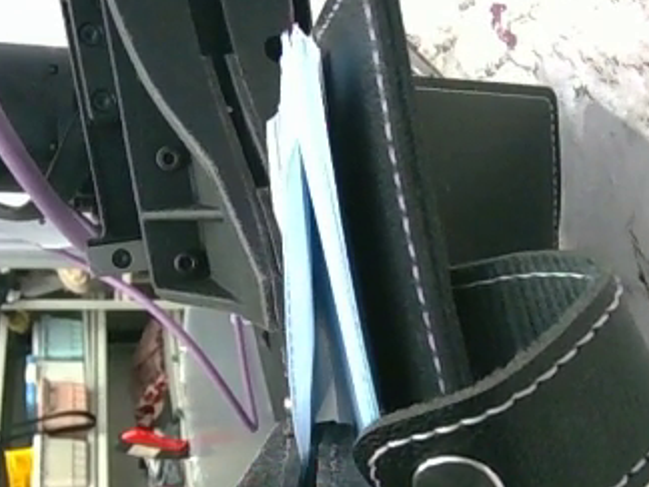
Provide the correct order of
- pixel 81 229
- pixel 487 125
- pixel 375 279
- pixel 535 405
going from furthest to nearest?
pixel 81 229, pixel 487 125, pixel 375 279, pixel 535 405

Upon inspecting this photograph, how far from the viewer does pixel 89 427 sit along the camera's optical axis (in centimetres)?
256.6

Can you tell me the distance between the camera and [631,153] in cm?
20.9

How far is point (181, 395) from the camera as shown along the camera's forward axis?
2791 millimetres

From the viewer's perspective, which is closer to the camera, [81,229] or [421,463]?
[421,463]

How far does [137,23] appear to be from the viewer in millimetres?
211

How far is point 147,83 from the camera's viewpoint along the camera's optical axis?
20.7cm

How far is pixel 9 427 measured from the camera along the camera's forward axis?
2.540 metres

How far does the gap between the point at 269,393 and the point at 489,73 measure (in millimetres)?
383

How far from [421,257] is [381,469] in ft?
0.108

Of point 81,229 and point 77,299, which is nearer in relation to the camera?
point 81,229

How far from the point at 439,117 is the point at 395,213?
66 millimetres

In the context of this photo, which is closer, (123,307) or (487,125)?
(487,125)

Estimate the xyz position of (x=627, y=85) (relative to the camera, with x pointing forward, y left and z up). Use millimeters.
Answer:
(211, -81, 42)

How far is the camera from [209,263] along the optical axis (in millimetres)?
227

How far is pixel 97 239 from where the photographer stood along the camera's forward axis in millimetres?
240

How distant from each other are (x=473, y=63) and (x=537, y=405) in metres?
0.210

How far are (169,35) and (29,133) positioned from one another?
3.96 inches

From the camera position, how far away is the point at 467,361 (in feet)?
0.390

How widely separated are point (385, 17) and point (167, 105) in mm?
89

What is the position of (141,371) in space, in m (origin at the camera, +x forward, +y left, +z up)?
(3.313, 0.775, -0.544)

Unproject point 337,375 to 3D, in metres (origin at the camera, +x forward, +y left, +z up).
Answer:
(0.134, -0.002, -0.023)

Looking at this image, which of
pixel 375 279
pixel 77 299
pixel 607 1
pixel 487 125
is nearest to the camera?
pixel 375 279
